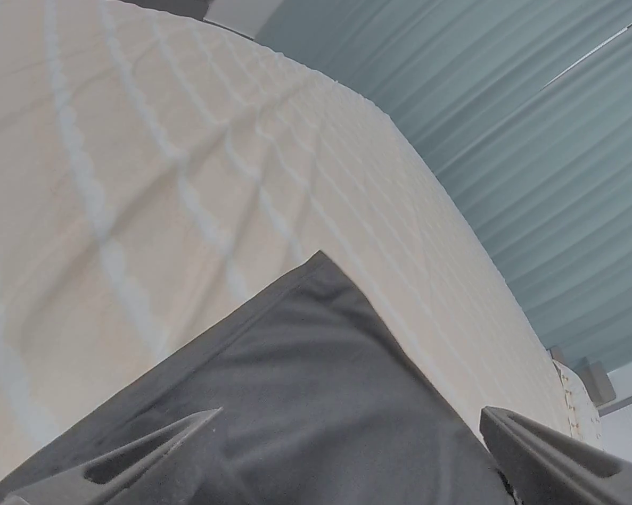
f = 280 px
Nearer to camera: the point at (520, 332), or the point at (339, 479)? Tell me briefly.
The point at (339, 479), it seems.

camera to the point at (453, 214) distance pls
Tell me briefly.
About 96.8 centimetres from the camera.

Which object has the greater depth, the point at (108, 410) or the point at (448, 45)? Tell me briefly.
Looks like the point at (448, 45).

